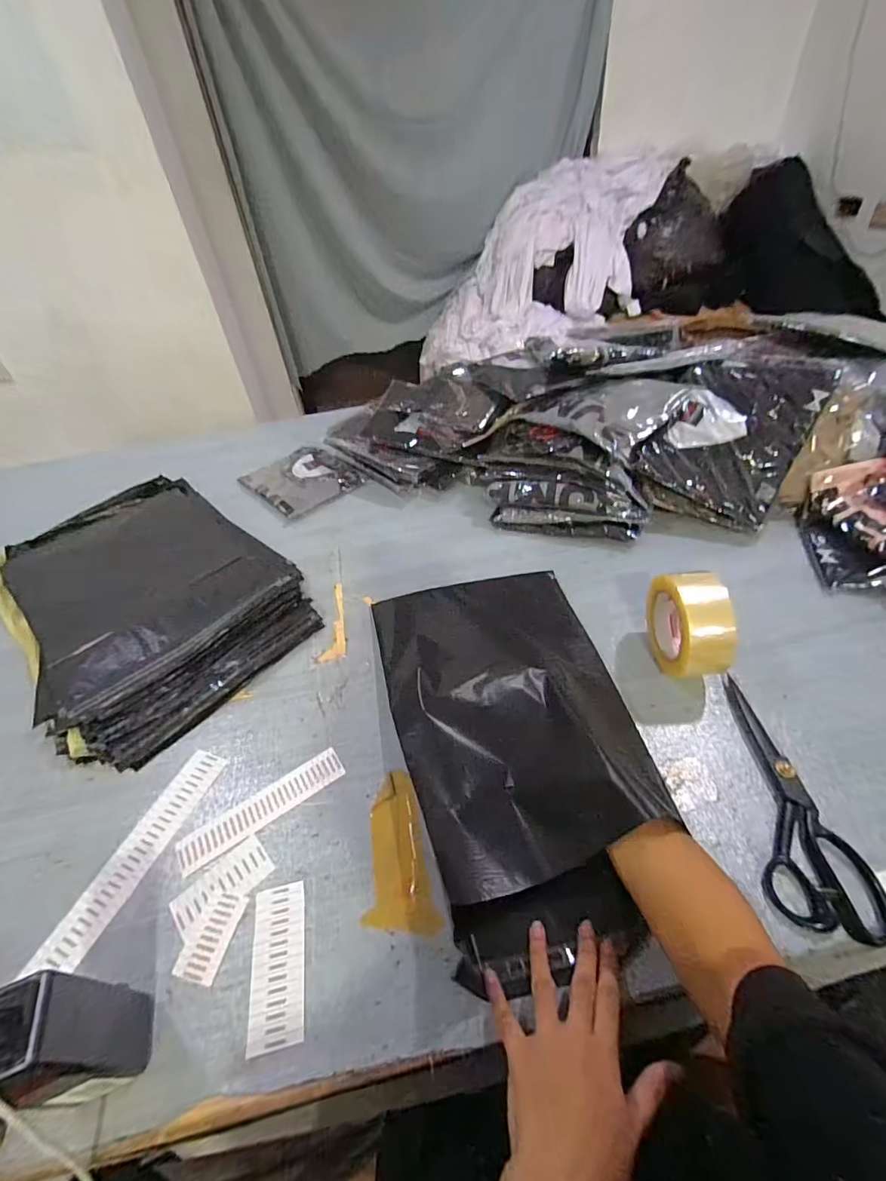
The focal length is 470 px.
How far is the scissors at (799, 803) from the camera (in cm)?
44.7
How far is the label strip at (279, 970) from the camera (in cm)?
39.2
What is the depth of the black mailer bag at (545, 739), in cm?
51.8
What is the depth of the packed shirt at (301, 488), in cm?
95.7
